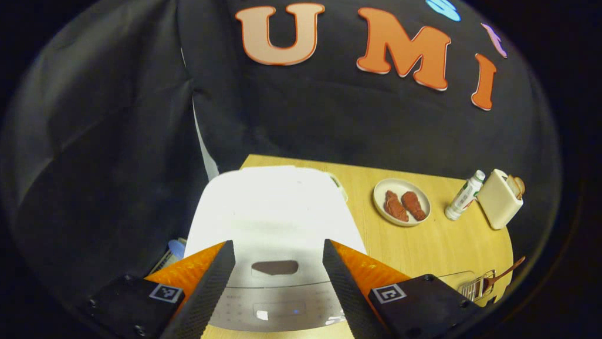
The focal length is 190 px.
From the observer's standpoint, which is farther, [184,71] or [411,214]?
[184,71]

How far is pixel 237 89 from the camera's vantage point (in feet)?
2.32

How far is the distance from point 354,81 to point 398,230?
56.7 centimetres

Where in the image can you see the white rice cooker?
(272, 214)

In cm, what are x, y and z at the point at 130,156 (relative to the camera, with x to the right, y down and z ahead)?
(-59.5, -5.4, 45.7)

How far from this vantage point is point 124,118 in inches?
15.61

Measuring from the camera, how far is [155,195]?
0.61 meters

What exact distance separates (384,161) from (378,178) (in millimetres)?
138

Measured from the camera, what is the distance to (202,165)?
0.94 metres

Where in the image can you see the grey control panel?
[278,308]

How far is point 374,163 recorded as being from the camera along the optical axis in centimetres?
77.1

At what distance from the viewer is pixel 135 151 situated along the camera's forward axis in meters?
0.48

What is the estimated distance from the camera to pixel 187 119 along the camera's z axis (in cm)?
73.8

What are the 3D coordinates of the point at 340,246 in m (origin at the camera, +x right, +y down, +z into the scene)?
(0.033, 0.071, 0.141)

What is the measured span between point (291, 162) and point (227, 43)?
2.078 feet

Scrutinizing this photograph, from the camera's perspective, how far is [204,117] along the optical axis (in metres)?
0.79

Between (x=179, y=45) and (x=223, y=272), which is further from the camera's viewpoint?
(x=179, y=45)

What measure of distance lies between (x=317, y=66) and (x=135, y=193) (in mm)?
858
